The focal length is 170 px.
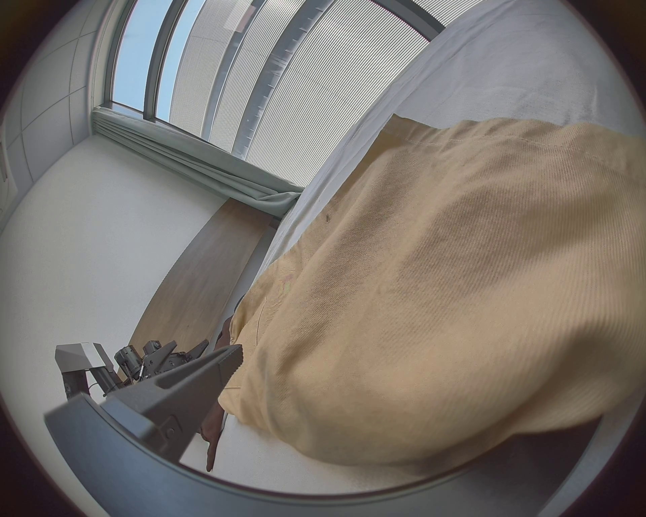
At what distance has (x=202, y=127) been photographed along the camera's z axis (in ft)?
3.086

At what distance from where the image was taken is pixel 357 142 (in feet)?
1.240

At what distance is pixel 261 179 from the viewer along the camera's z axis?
1117 mm

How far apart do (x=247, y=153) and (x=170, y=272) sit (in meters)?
0.922

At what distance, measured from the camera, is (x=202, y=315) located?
78.6cm

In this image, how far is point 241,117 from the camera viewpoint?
35.08 inches

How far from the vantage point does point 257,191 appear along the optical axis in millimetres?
1149

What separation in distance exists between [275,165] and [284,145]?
0.508ft

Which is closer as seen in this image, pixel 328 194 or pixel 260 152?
pixel 328 194

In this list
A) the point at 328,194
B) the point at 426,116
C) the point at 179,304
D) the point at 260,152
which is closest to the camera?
the point at 426,116

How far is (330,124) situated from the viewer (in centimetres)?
88.2

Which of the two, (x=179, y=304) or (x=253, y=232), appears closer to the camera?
(x=179, y=304)

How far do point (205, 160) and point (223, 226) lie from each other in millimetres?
509

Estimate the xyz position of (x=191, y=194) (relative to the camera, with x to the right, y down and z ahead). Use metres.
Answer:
(-1.003, -0.497, 1.103)

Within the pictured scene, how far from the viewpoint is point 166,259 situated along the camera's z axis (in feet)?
2.714

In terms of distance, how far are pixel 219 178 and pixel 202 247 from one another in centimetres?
52.1

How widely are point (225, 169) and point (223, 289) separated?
82.2 centimetres

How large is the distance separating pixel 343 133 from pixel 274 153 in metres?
0.476

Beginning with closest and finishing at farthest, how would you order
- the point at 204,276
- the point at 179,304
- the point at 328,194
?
the point at 328,194
the point at 179,304
the point at 204,276

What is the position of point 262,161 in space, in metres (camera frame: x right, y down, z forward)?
(-0.423, -0.687, 1.096)

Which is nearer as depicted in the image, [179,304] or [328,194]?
[328,194]

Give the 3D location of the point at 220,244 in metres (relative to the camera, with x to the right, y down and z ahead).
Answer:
(-0.661, -0.095, 1.039)

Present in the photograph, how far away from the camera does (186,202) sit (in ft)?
3.467
